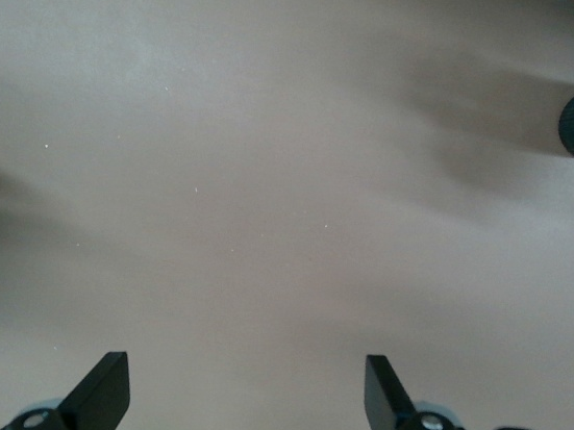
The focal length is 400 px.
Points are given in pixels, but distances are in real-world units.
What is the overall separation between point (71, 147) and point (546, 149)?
26.14 inches

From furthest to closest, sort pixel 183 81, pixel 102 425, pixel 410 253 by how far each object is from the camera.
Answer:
pixel 410 253 > pixel 183 81 > pixel 102 425

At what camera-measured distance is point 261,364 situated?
0.611 meters

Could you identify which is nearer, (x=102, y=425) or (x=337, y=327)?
(x=102, y=425)

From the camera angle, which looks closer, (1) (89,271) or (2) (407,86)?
(2) (407,86)

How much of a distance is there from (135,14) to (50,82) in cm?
15.2

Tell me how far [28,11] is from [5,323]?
1.487ft

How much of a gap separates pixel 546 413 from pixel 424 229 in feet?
1.158

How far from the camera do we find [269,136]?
1.835 feet

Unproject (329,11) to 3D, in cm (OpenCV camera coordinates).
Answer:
(5.6, -26.9, 53.5)

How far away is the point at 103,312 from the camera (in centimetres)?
59.8

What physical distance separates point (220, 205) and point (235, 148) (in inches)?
3.30

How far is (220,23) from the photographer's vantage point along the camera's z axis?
53.7 centimetres

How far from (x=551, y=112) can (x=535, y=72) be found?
2.34 inches

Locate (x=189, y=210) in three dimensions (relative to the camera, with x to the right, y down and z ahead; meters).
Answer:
(-0.140, -0.006, 0.575)

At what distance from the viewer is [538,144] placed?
561mm

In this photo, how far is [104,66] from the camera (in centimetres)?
54.5

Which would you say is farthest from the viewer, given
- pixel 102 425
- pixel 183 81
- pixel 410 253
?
pixel 410 253

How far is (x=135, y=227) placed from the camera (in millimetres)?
578

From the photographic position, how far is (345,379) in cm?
61.4

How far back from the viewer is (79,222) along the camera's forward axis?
0.577 m

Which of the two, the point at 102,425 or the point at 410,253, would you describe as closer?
the point at 102,425

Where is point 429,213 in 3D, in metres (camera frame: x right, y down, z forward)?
(0.202, -0.001, 0.576)
